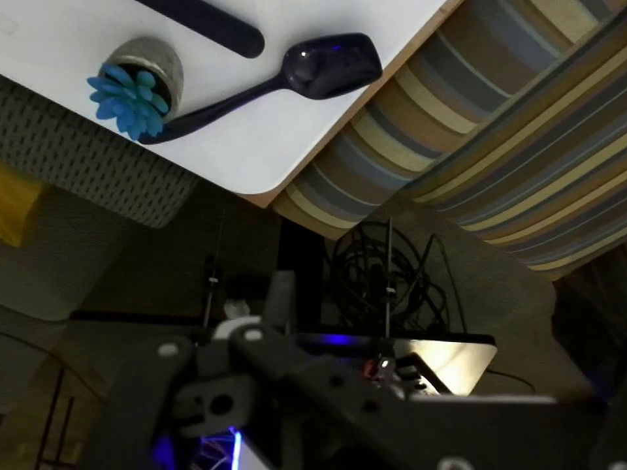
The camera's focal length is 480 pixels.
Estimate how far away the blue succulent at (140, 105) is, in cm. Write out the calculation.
Actual size ≈ 5.7 cm
Edges: (91, 95), (167, 111)
Size in pixels = √((167 - 91)² + (111 - 95)²) = 78 px
Distance = focal length × actual size / size in pixels = 480 × 5.7 / 78 = 35.1 cm
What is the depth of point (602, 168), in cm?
77.9
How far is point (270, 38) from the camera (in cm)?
38.9
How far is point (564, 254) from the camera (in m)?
0.959
